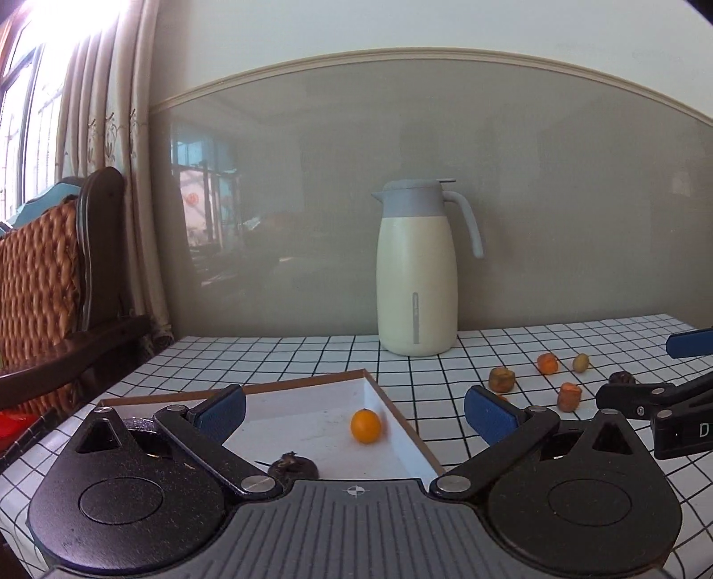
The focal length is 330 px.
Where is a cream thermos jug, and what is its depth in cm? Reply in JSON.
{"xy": [417, 274], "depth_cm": 48.4}
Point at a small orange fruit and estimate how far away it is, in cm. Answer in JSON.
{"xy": [365, 425], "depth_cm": 30.8}
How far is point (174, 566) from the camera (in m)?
0.034
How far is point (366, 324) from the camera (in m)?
0.658
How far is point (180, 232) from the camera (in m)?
0.654
